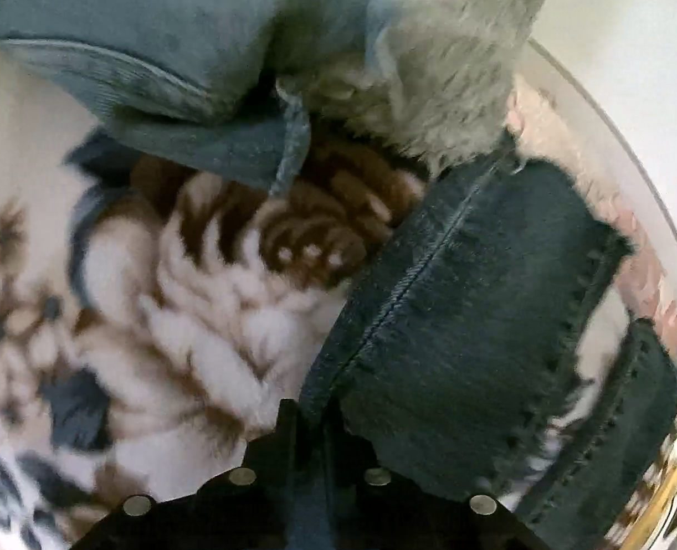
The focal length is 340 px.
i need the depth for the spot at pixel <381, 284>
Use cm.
That's 14.2cm.

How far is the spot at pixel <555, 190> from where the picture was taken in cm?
It's 17.2cm away.

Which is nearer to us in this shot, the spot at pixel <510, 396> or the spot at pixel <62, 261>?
That's the spot at pixel <62, 261>.

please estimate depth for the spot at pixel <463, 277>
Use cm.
Somewhere near 15.4cm.

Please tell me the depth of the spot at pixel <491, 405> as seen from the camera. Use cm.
Somewhere near 15.8cm.

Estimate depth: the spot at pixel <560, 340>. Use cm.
It's roughly 16.9cm from the lens.

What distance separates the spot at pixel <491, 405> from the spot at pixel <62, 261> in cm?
About 22.6cm apart.

